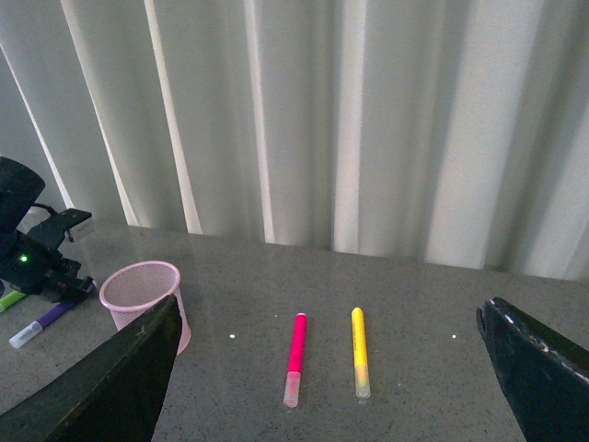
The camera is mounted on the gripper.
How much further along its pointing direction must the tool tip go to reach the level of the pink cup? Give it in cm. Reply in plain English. Measured along the approach axis, the fingertips are short of the pink cup by 29.9 cm.
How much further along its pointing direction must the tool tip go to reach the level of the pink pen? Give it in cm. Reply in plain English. Measured along the approach axis, the fingertips are short of the pink pen by 23.9 cm.
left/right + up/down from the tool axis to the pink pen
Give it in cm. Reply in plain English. In the wrist camera view, aligning the jaws with the pink pen takes a move of 0.5 cm left and 28.9 cm down.
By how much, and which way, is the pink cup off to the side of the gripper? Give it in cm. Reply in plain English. To be in line with the pink cup, the fingertips should slide 21.1 cm left.
